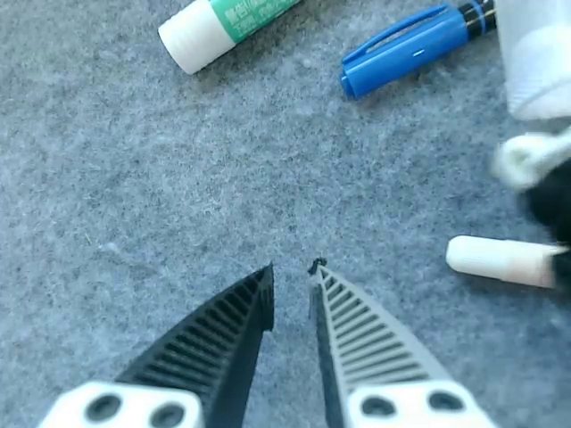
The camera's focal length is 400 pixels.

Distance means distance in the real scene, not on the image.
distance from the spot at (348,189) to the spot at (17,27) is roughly 18 cm
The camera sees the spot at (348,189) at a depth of 16 cm.
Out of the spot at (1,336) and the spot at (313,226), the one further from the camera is the spot at (1,336).
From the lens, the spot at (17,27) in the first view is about 20 cm away.
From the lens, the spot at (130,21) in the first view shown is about 19 cm away.
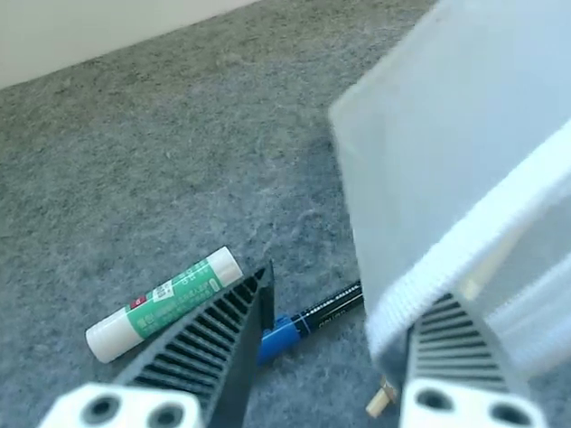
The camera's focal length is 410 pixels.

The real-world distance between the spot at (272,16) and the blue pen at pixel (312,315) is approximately 33 cm.
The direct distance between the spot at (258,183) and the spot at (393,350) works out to 18 cm.
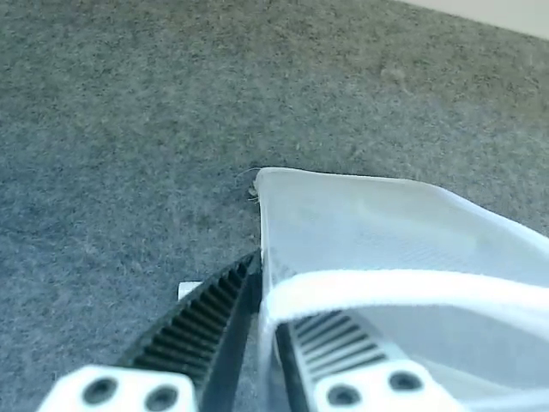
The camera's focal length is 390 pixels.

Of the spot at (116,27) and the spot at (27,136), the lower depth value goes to the spot at (27,136).
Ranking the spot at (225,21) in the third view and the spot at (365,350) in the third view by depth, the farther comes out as the spot at (225,21) in the third view.
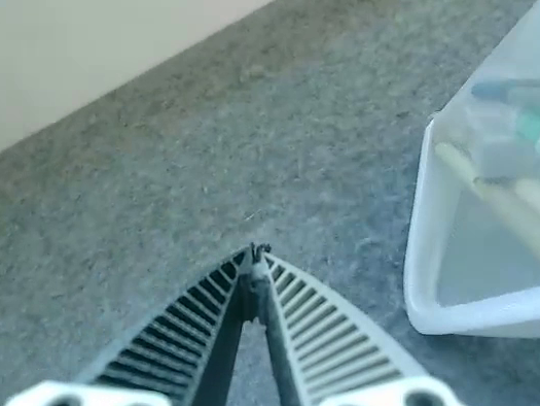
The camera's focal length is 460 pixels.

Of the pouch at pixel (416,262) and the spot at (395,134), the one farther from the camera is the spot at (395,134).
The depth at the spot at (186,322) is 10 cm.
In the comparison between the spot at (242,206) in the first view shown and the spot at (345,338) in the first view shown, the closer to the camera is the spot at (345,338) in the first view shown.
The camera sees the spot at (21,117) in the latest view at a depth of 45 cm.
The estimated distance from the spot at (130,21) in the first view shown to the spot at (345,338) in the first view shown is 17 cm.
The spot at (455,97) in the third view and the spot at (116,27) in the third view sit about 28 cm from each other.
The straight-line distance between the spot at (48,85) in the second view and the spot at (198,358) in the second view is 38 cm.
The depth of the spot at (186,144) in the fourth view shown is 37 cm.
